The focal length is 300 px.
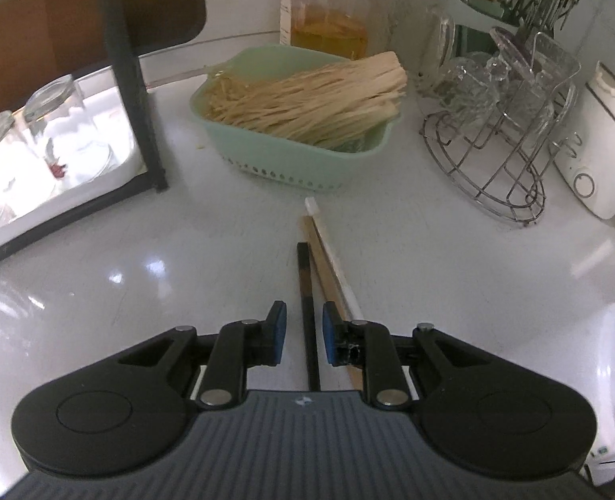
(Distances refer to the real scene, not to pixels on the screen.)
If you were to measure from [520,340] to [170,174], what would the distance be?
1.050 feet

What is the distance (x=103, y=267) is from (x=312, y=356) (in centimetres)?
15.9

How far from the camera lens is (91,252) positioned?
0.599 ft

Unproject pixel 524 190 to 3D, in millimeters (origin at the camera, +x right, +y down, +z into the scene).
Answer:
(249, -66, 271)

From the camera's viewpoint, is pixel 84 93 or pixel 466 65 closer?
pixel 466 65

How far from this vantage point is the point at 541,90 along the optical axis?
0.22 meters

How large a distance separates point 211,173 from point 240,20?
0.670 ft

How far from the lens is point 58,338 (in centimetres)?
14.9

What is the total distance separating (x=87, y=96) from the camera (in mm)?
242

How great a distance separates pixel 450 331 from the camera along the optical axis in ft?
0.62

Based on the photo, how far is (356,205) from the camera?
230 mm

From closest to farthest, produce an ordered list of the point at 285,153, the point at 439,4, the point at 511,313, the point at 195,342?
the point at 195,342 → the point at 285,153 → the point at 511,313 → the point at 439,4

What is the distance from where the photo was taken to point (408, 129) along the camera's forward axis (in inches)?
11.35

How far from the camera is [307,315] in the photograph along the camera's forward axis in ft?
0.59

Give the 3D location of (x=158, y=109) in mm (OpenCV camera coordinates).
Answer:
(-158, -148, 264)

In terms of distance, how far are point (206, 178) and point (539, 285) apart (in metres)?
0.31

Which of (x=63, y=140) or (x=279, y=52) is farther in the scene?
(x=279, y=52)
